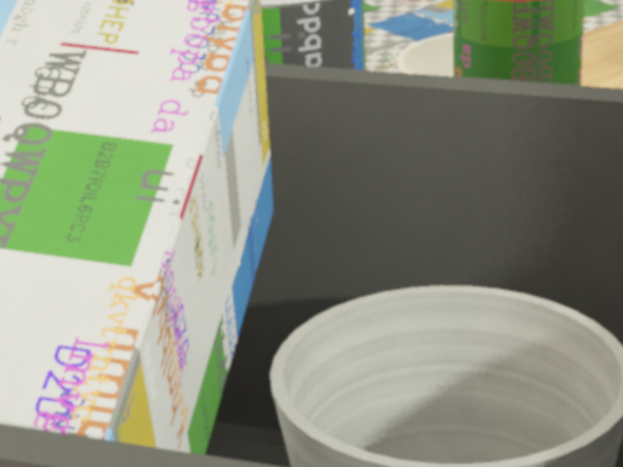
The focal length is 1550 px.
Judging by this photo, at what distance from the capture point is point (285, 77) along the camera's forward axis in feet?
1.408

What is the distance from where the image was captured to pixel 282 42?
0.461 metres

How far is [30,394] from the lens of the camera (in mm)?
283

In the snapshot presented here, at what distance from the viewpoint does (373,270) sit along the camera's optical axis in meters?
0.447

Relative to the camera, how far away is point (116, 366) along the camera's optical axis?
0.287 meters

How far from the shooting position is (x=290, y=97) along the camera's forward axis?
43.1 cm

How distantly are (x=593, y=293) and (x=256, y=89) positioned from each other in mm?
119

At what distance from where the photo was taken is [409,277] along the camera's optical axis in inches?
17.48

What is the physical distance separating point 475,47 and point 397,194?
203mm

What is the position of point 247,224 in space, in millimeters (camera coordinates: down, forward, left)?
(-2, 384, 16)

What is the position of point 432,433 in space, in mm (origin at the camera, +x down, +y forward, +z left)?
(53, 407, -32)

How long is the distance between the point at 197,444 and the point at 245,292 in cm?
4.9

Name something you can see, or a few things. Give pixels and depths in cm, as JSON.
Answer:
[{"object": "cup", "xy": [457, 396], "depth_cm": 40.4}, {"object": "box", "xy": [70, 214], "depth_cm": 31.1}]

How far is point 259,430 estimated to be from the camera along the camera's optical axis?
1.582ft
